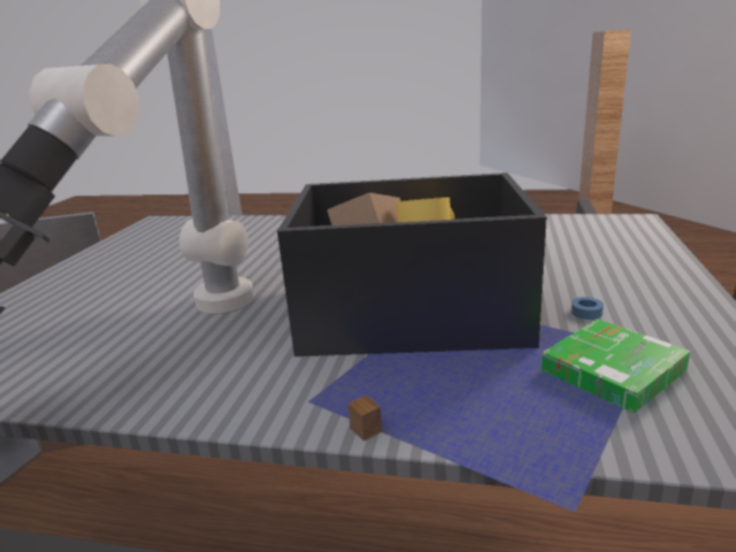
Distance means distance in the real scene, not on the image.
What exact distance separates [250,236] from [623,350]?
3.392ft

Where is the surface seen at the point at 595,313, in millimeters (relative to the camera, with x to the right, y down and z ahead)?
(396, 65, 954)

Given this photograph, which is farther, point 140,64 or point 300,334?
point 300,334

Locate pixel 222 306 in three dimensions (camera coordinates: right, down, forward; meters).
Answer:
(-0.284, 0.060, 1.070)

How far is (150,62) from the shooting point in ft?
2.637

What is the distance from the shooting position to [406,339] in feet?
2.912

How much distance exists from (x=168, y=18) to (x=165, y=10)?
15 millimetres

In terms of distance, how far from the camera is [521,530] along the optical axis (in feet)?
5.296

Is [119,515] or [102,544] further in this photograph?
[119,515]

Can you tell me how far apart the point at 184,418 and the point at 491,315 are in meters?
0.484

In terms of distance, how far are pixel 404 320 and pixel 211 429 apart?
33.1 cm

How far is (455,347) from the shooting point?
889 mm

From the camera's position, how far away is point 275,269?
1.280 m

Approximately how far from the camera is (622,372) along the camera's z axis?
0.751m

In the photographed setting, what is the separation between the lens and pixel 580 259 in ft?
3.983

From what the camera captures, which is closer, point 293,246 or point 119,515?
point 293,246

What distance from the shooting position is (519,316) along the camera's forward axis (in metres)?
0.863

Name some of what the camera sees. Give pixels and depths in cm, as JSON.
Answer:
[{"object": "block", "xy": [365, 418], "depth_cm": 69.3}, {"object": "box", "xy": [615, 363], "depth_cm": 77.0}]
